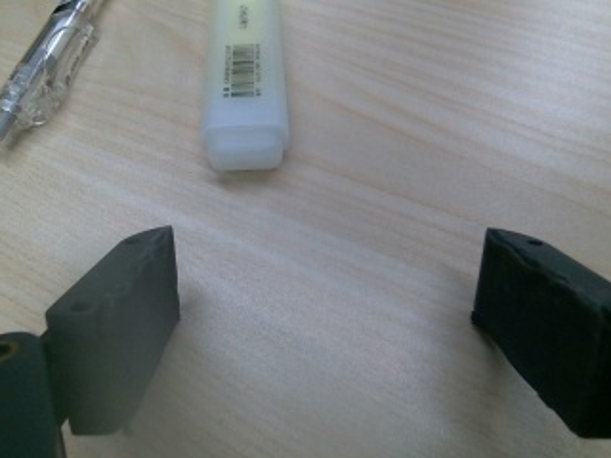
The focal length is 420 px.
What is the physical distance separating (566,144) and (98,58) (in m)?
0.162

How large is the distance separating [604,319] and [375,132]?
86 mm

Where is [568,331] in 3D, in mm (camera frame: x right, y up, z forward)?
(43, -17, 69)

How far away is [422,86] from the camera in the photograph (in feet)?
0.473

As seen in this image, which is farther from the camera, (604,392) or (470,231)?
(470,231)

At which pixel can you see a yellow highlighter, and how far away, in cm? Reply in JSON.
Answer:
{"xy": [249, 81], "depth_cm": 12.1}

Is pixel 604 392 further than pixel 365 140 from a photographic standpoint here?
No

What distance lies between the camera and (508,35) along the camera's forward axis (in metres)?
0.159

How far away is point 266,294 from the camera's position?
0.106m

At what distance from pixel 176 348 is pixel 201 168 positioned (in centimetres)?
5.4

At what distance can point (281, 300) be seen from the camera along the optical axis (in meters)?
0.105

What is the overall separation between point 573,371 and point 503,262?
0.072 feet

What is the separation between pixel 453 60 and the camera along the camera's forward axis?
0.151m

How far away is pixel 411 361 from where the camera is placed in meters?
0.099

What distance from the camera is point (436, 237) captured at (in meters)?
0.115

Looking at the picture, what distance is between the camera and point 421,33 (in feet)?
0.521

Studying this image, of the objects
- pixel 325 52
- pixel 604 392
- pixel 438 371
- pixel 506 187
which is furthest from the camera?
pixel 325 52

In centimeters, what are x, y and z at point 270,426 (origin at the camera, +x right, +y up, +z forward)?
(-0.8, -4.4, 9.1)

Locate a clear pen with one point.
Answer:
(44, 71)
